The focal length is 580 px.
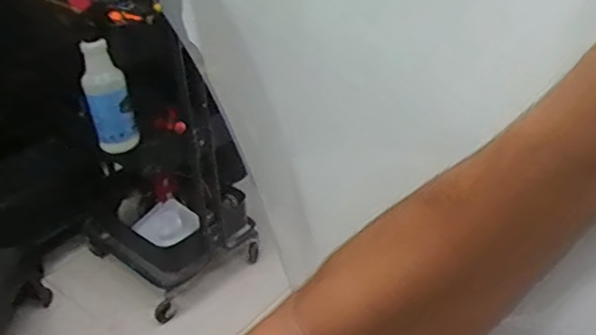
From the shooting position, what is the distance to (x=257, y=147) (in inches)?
61.51

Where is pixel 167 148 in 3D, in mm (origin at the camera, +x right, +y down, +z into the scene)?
(-355, -50, 1577)

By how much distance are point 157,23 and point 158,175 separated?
568mm

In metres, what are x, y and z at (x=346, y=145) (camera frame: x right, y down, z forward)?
(0.136, -0.062, 1.627)

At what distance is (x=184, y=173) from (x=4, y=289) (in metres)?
0.59

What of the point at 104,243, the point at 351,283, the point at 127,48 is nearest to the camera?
the point at 351,283

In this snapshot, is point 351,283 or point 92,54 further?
point 92,54

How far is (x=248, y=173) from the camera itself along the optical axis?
5.369 feet

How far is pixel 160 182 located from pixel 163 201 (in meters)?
0.07

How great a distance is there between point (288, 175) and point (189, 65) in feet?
1.51

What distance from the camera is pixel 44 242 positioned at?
71.58 inches

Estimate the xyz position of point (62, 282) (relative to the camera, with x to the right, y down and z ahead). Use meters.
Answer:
(-0.696, 0.341, 1.716)

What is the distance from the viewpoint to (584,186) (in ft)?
0.64

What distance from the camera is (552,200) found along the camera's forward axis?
0.668 ft

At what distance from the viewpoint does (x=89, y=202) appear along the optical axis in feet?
5.97

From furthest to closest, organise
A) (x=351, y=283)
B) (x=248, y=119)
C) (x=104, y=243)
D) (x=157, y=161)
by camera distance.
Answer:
(x=104, y=243)
(x=157, y=161)
(x=248, y=119)
(x=351, y=283)

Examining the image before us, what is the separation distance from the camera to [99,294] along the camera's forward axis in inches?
68.20

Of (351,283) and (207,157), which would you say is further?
(207,157)

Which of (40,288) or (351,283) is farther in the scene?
(40,288)

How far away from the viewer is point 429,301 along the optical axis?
0.26m

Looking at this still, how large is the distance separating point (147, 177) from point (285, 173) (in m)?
0.40

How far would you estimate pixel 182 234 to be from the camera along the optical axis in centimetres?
153.1

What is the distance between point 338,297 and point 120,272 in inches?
64.53
